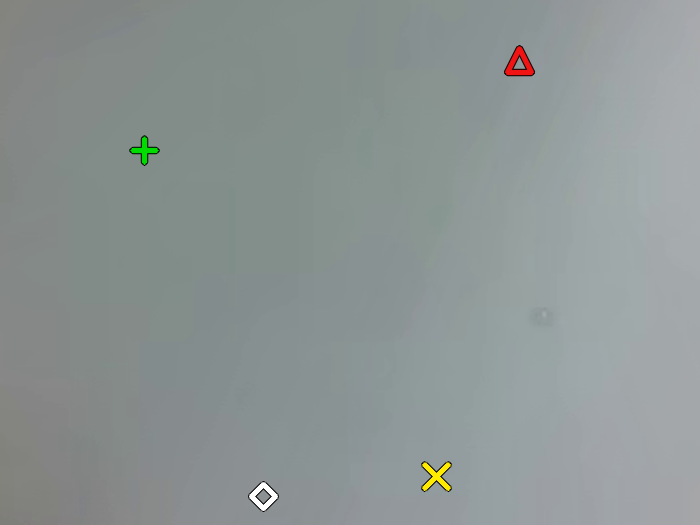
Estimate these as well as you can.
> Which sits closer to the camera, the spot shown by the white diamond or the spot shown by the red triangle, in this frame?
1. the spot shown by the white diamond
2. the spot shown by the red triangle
1.
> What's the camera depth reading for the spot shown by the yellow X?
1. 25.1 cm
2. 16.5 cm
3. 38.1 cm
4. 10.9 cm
3.
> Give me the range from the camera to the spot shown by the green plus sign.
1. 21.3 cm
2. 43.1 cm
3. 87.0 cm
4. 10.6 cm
2.
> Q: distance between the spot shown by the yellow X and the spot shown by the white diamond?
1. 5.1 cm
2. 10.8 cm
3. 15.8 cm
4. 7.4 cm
1.
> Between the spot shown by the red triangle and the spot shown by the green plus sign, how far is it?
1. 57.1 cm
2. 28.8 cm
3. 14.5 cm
3.
